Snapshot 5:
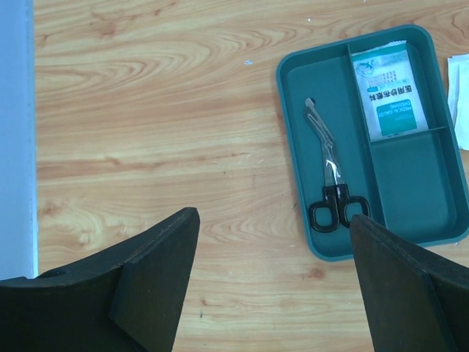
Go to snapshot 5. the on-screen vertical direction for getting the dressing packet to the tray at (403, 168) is down
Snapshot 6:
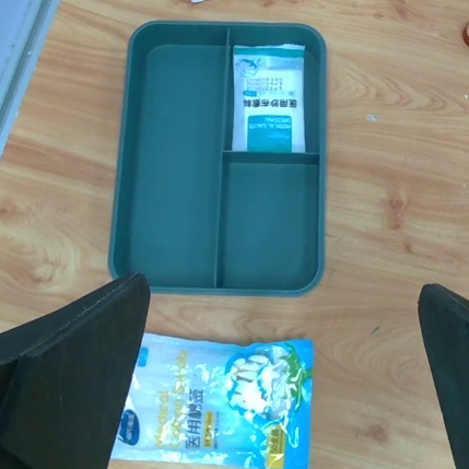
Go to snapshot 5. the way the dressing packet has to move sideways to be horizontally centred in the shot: left.
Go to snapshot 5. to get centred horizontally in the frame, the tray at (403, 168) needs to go left.
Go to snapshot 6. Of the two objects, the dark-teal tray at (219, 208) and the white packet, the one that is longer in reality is the dark-teal tray.
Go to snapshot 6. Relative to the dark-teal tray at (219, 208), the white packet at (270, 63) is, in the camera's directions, 3.7 cm right, 12.3 cm up and 4.0 cm forward.
